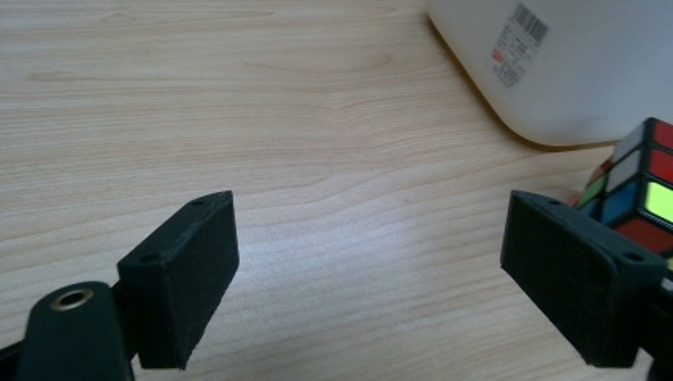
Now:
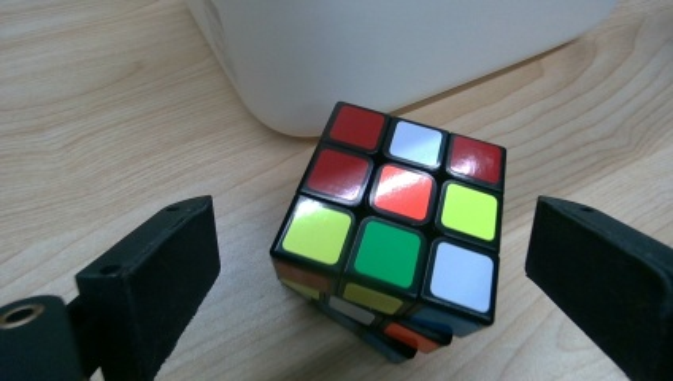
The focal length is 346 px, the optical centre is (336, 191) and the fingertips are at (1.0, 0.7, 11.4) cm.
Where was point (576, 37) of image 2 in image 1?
out of view
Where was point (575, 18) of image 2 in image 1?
out of view
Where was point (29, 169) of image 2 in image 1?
[321, 118]
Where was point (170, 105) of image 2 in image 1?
[419, 94]
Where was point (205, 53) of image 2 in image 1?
[441, 59]
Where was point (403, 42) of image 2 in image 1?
out of view
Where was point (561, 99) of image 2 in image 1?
out of view
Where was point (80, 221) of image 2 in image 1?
[365, 166]
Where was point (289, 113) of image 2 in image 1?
[551, 119]
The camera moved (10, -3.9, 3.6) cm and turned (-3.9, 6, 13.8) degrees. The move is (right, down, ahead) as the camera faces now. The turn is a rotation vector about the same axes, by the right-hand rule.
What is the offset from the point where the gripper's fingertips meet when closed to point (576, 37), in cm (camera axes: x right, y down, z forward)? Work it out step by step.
In image 1: out of view, so can't triangulate
Estimated depth ≈ 21.8 cm
Right of the camera ≈ 15.3 cm
Down from the camera ≈ -9.8 cm
Offset = (right, down, depth) − fingertips = (15.3, -9.8, 21.8) − (1.0, 0.7, 11.4) = (14.3, -10.5, 10.4) cm
If I closed now, would that point be between the fingertips? no
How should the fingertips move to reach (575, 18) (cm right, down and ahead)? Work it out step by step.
In image 1: out of view, so can't triangulate
Estimated depth ≈ 19.5 cm
Right of the camera ≈ 13.6 cm
Down from the camera ≈ -9.9 cm
Offset = (right, down, depth) − fingertips = (13.6, -9.9, 19.5) − (1.0, 0.7, 11.4) = (12.6, -10.6, 8.1) cm
If I closed now, would that point be between the fingertips? no
